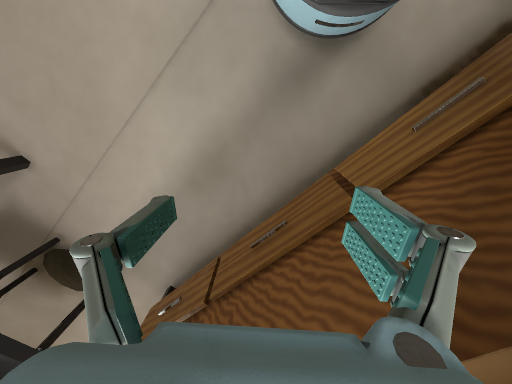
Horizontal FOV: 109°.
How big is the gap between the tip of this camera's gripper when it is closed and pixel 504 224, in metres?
0.398

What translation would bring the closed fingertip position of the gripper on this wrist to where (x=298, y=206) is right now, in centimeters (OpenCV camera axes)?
(15.8, 4.1, 57.0)

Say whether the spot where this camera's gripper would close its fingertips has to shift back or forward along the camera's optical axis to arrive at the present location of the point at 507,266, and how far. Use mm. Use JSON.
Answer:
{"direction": "forward", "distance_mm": 115}

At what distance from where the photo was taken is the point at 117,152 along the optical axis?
912 mm

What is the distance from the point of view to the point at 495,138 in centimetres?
37.6

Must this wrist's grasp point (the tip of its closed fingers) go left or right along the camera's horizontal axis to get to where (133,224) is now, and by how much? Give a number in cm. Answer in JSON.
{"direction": "left", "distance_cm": 6.6}

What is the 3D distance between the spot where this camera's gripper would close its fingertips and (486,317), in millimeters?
331

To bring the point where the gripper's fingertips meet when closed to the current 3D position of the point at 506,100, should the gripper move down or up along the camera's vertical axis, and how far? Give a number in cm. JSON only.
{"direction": "up", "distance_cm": 20.8}

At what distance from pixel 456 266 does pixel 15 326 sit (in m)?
2.855

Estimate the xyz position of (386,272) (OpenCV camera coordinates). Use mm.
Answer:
(63, 39, 89)

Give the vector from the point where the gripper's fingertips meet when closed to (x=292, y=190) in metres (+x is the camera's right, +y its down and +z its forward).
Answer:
(0.185, -0.021, 0.822)

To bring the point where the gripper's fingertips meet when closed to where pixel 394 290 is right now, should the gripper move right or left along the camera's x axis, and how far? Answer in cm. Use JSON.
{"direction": "right", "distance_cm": 6.7}

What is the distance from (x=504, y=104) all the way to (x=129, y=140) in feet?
4.075

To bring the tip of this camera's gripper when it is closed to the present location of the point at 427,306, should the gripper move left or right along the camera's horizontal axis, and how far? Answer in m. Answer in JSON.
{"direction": "right", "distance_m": 0.039}

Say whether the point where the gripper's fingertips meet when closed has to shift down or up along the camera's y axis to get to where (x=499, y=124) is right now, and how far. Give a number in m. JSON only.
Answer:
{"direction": "up", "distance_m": 0.157}

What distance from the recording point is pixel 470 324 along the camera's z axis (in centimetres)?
23.3

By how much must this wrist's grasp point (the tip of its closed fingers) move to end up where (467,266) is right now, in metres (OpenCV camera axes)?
(0.309, 0.096, 0.143)

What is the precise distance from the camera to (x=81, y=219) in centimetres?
108.9

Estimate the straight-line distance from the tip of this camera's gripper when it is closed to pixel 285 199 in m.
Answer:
0.859

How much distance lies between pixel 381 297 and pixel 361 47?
3.018 feet
